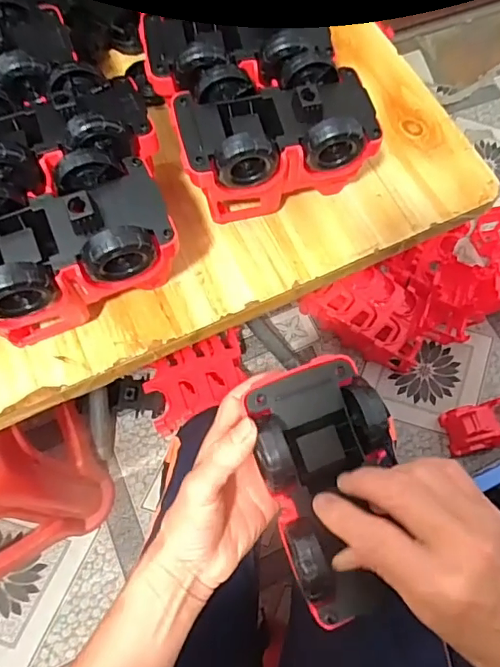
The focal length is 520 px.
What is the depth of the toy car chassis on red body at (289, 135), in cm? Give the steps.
Opposite edges: (182, 164), (378, 120)
True size ≈ 16.8 cm
Size in pixels = √((378 − 182)² + (164 − 120)²) = 201 px
Depth = focal length × true size / size in pixels = 520 × 16.8 / 201 = 43.5 cm
